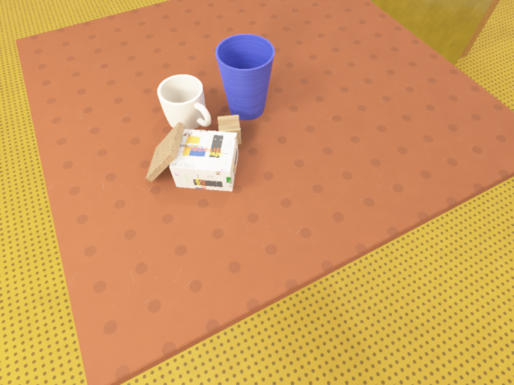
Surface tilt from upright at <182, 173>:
0 deg
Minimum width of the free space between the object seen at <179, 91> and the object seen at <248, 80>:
33 millimeters
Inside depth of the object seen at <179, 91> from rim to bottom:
53 millimeters
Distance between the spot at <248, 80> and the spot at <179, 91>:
145 millimeters
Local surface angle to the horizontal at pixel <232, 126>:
1 deg
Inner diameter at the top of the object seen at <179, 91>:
64 millimeters
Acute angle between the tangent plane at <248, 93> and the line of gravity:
7 deg
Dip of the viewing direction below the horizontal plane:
58 deg
